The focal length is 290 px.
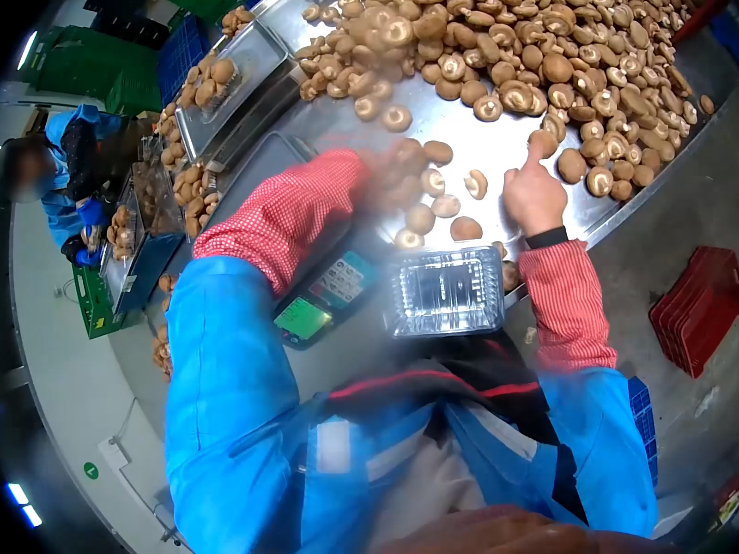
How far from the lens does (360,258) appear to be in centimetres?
48.0

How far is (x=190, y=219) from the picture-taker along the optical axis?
23.97 inches

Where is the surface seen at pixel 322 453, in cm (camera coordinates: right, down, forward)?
(-3.4, 12.1, 16.6)

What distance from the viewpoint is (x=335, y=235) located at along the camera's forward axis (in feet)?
1.31

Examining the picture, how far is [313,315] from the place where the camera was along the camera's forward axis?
54.5cm

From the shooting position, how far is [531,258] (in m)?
0.31

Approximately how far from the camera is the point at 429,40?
35.3 cm

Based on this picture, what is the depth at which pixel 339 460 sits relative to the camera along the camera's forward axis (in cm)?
16.0

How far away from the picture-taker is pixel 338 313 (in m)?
0.56

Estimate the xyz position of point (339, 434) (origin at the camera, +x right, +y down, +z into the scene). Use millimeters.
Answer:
(-23, 112, 180)

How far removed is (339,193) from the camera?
0.34m
